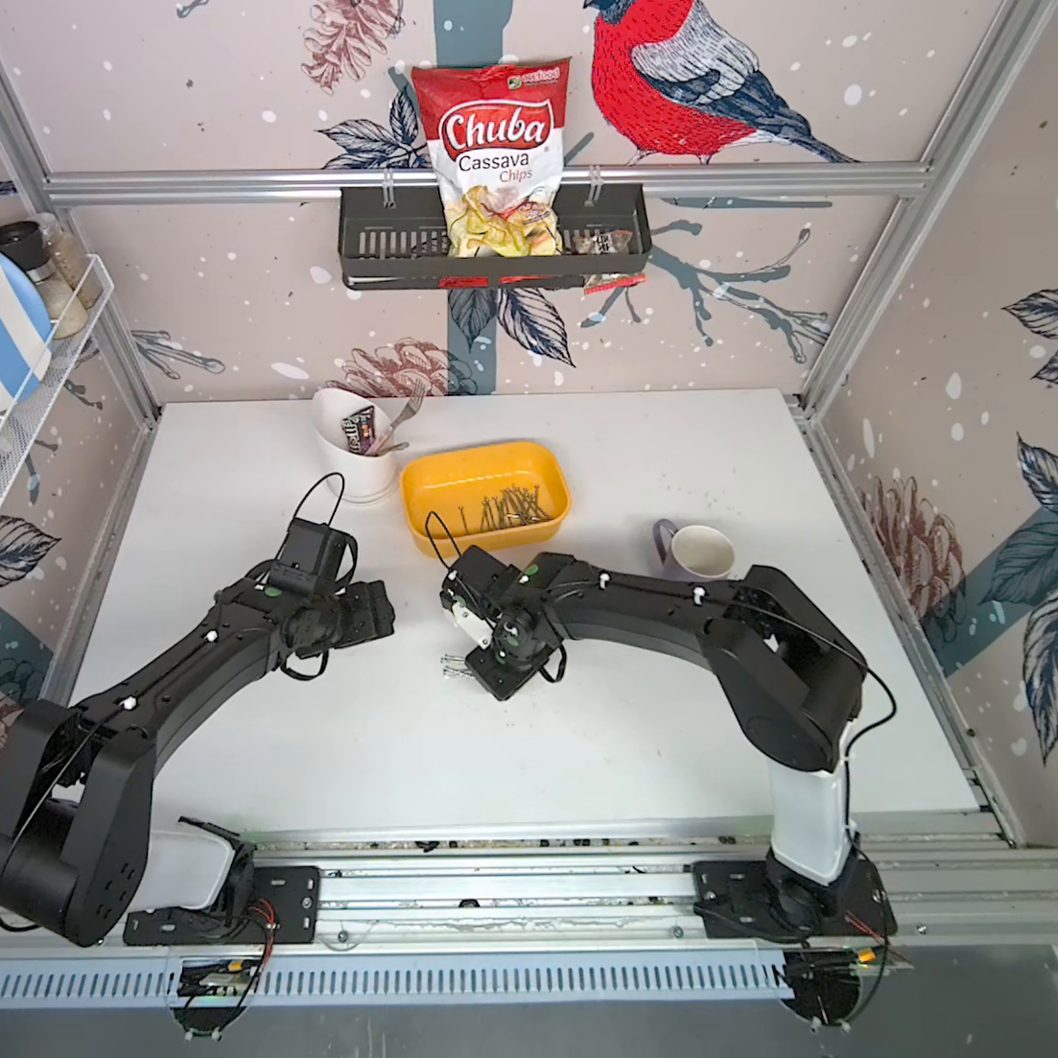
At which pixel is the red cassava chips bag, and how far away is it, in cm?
(495, 131), 81.3 cm
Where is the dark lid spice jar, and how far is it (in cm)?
(27, 243), 80.4 cm
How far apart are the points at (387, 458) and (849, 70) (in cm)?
78.4
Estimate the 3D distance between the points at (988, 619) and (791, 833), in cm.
48.6
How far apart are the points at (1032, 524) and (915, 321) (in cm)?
33.8
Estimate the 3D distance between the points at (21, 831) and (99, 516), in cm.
79.3
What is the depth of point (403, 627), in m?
0.976
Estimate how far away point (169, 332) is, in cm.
117.3
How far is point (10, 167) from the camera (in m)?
0.904
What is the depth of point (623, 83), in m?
0.893
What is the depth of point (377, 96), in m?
0.895
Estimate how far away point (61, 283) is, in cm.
85.7
